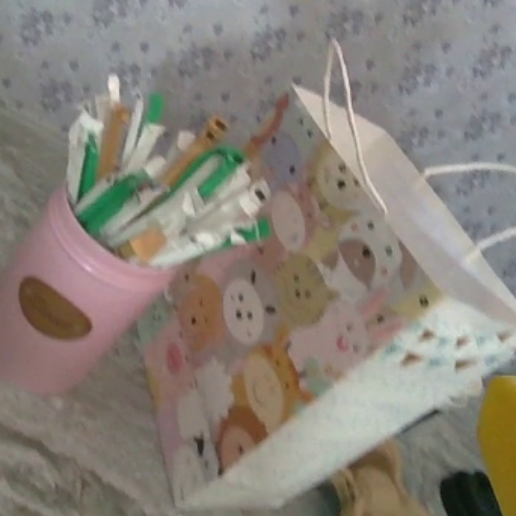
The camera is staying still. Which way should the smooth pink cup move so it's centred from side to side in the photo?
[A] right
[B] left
A
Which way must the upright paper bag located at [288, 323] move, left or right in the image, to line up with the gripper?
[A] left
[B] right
A
